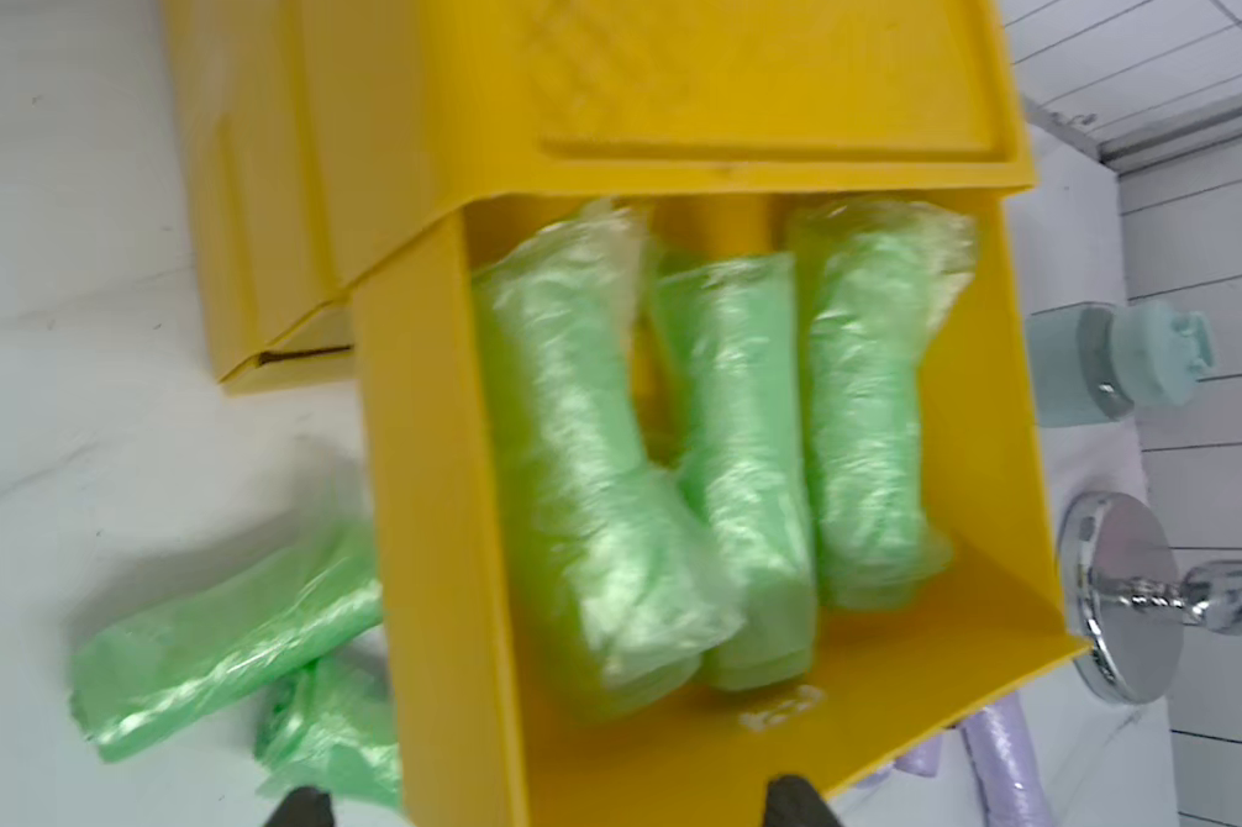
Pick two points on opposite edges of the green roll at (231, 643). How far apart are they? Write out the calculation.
Real size ≈ 3.7 cm
Endpoints: (204, 590), (255, 689)
Apparent size = √((255 − 204)² + (689 − 590)²) = 111 px
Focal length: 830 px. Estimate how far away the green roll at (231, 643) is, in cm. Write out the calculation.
Depth = focal length × real size / apparent size = 830 × 3.7 / 111 = 27.7 cm
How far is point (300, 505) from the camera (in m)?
0.332
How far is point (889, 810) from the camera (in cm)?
47.9
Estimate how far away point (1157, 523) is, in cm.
64.7
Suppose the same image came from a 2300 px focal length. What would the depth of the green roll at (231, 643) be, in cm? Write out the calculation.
Depth = focal length × real size / apparent size = 2300 × 3.7 / 111 = 76.7 cm
